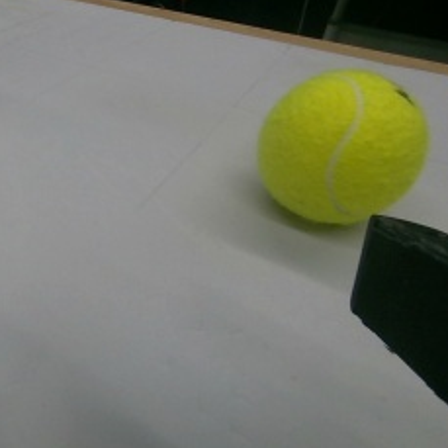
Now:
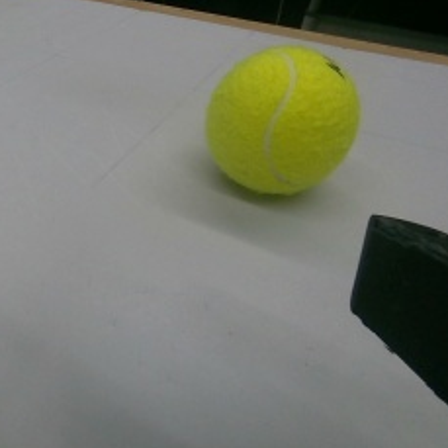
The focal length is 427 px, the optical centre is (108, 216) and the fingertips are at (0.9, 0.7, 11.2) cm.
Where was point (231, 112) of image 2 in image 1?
[291, 139]
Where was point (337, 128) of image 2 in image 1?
[406, 159]
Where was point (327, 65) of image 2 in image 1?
[396, 92]
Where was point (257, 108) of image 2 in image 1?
[320, 136]
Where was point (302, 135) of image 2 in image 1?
[369, 167]
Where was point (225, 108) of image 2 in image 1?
[284, 134]
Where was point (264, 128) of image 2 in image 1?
[328, 157]
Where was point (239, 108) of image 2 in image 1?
[300, 135]
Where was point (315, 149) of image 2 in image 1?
[382, 181]
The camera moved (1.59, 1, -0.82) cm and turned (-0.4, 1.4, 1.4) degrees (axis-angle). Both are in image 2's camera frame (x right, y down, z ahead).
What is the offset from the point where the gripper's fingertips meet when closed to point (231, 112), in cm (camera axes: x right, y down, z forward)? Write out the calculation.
Same point in image 1: (291, 139)
Lens distortion: small
Corrected for the turn = (291, 139) rotated by (0.4, -1.4, -1.4) degrees = (277, 132)
Shift in x = 277 − 231 = 46 px
Pixels from centre = 277 − 108 = 169 px
Depth = (focal length × move right − pixels from centre × move ahead) ÷ shift = (427 × 1.59 − 169 × (-0.82)) ÷ 46 = (678.93 − (-138.58)) ÷ 46 = 817.51 ÷ 46 = 17.8 cm
Right of the camera = (x − centre x) × depth ÷ focal length = (231 − 108) × 17.8 ÷ 427 = 5.1 cm
Down from the camera = (y − centre y) × depth ÷ focal length = (112 − 216) × 17.8 ÷ 427 = -4.3 cm
Offset = (right, down, depth) − fingertips = (5.1, -4.3, 17.8) − (0.9, 0.7, 11.2) = (4.2, -5.0, 6.6) cm
Between the fingers? no
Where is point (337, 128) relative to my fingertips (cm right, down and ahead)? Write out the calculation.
Same point in image 1: (406, 159)
Lens distortion: small
Corrected for the turn = (406, 159) rotated by (0.4, -1.4, -1.4) degrees = (390, 150)
Shift in x = 390 − 337 = 53 px
Pixels from centre = 390 − 108 = 282 px
Depth = (focal length × move right − pixels from centre × move ahead) ÷ shift = (427 × 1.59 − 282 × (-0.82)) ÷ 53 = (678.93 − (-231.24)) ÷ 53 = 910.17 ÷ 53 = 17.2 cm
Right of the camera = (x − centre x) × depth ÷ focal length = (337 − 108) × 17.2 ÷ 427 = 9.2 cm
Down from the camera = (y − centre y) × depth ÷ focal length = (128 − 216) × 17.2 ÷ 427 = -3.5 cm
Offset = (right, down, depth) − fingertips = (9.2, -3.5, 17.2) − (0.9, 0.7, 11.2) = (8.3, -4.2, 6.0) cm
Between the fingers? no
